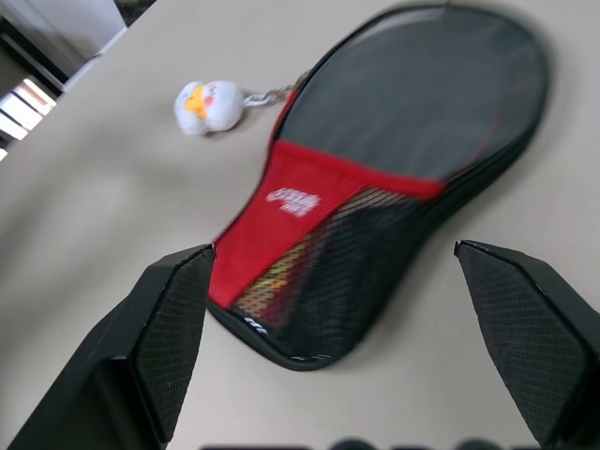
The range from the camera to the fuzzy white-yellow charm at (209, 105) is 32.1 centimetres.
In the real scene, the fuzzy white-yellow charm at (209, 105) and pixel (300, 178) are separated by 13.3 centimetres, point to point.
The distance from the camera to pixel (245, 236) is 24.0 centimetres.
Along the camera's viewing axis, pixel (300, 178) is 24.2 centimetres out.
